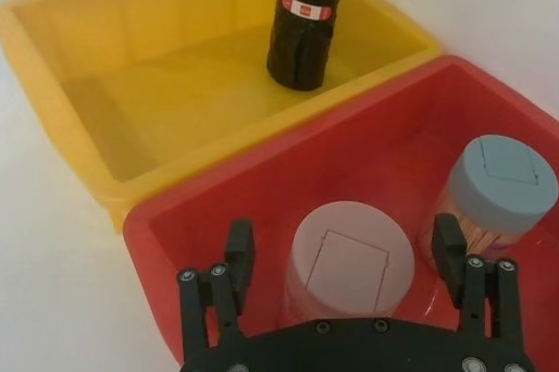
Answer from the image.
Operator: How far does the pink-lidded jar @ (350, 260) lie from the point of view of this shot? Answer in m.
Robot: Its depth is about 0.160 meters.
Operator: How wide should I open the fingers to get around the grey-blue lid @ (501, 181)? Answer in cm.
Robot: The grey-blue lid @ (501, 181): about 4.5 centimeters.
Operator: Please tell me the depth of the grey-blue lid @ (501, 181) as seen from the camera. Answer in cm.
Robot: The depth is 19.7 centimeters.
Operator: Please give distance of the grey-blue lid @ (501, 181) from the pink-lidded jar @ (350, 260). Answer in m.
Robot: Around 0.085 meters, point to point.
